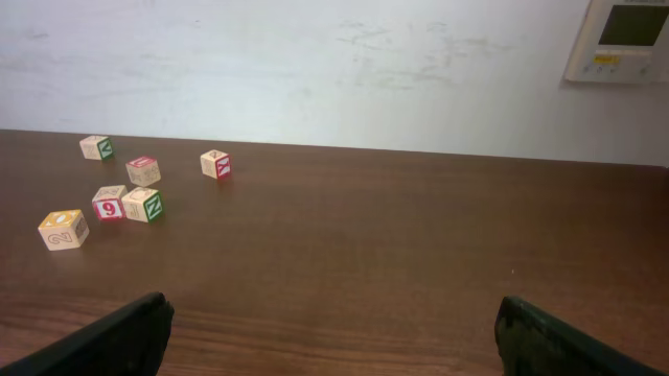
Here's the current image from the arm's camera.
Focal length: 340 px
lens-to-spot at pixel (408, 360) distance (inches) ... 10.4
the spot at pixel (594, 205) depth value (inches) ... 18.8
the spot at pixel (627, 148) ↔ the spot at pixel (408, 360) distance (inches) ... 23.8
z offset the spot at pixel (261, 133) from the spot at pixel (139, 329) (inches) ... 21.6
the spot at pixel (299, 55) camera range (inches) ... 21.8
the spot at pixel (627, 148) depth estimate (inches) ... 23.4
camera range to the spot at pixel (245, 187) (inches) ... 19.3
